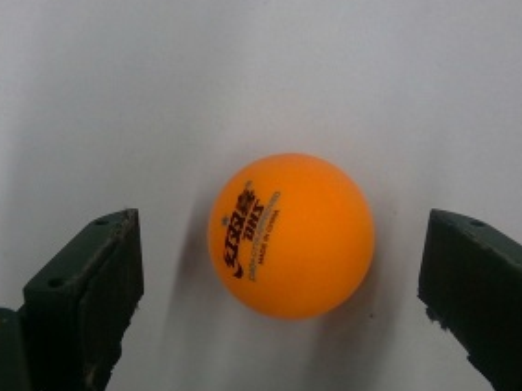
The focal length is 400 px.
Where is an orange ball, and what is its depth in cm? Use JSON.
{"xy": [292, 236], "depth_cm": 8.5}
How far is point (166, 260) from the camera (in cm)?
13.3
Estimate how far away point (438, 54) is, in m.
0.127
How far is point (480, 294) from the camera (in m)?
0.074
